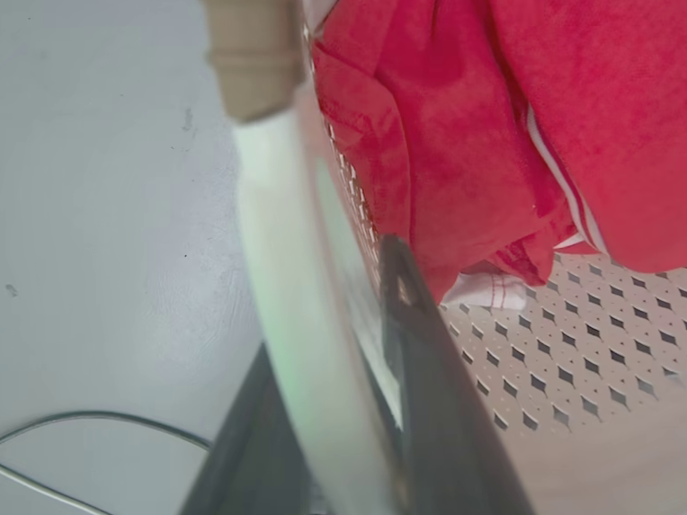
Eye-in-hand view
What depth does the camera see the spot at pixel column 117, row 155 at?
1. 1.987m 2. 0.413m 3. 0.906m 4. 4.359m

2

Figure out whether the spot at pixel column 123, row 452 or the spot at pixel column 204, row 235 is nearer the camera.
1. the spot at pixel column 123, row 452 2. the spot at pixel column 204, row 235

2

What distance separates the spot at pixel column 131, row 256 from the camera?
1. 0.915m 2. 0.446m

2

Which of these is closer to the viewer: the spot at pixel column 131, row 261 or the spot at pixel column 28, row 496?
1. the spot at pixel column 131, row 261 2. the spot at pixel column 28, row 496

1

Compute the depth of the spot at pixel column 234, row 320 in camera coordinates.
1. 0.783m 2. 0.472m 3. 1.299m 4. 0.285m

2

